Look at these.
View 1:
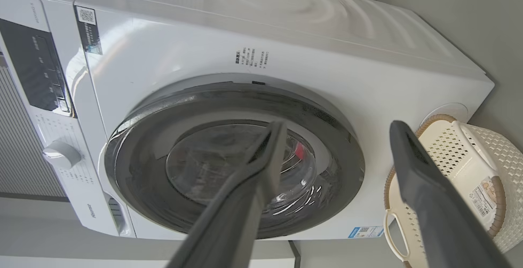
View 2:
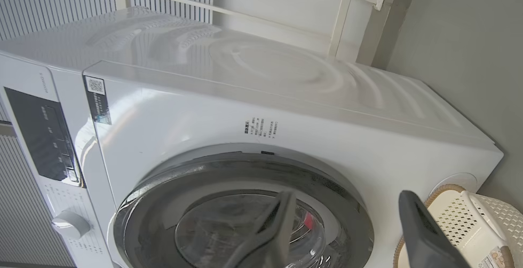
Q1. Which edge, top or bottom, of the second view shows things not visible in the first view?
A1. Top.

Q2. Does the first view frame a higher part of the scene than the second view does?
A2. No.

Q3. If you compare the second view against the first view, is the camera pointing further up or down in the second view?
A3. Up.

